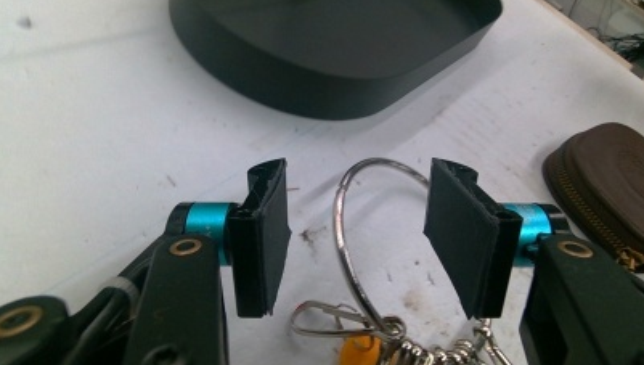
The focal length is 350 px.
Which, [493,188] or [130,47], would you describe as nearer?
[130,47]

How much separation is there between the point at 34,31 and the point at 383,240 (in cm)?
18.0

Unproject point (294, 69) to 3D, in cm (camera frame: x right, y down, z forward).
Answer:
(-1.2, -5.0, 15.7)

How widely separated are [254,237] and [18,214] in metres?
0.093

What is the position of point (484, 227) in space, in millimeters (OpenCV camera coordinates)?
(36, 10, 76)

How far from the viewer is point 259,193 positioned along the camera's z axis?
8.5 centimetres

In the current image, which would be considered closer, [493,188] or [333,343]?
[333,343]

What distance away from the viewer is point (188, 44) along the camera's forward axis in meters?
0.175

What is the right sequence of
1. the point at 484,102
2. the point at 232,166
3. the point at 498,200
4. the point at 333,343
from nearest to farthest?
the point at 333,343, the point at 232,166, the point at 498,200, the point at 484,102

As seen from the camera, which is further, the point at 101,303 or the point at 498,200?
the point at 498,200

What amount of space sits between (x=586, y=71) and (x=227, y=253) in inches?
17.41

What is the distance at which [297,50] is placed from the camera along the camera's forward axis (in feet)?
0.688

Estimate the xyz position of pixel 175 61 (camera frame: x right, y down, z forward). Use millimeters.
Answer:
(-72, -60, 173)

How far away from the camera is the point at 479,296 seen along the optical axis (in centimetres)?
8.0

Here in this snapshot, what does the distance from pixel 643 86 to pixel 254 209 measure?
0.531 m

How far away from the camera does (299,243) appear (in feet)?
0.464

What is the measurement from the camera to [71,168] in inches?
5.03

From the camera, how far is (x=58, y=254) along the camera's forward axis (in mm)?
111

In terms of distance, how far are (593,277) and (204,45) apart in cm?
17.0

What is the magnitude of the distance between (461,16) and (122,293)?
0.352 metres

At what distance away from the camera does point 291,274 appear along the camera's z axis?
0.438 feet

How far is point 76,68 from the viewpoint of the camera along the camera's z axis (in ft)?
0.498

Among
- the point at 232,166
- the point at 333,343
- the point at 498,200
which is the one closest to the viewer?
the point at 333,343
